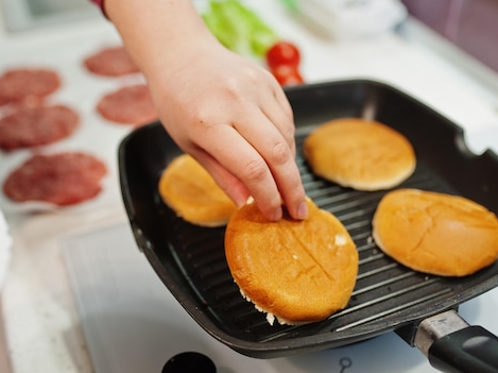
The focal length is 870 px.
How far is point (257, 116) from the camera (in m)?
0.614
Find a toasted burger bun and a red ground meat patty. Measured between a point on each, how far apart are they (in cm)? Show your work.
Toasted burger bun: pixel (438, 232), depth ≈ 65.9 cm
Red ground meat patty: pixel (56, 179), depth ≈ 82.0 cm
Gap in the image plane ≈ 32.7 cm
Depth gap = 82.0 - 65.9 = 16.1 cm
Total distance = sqrt(gap in the image plane^2 + depth gap^2) = sqrt(32.7^2 + 16.1^2) = 36.4 cm
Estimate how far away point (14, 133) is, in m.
0.885
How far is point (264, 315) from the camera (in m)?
0.621
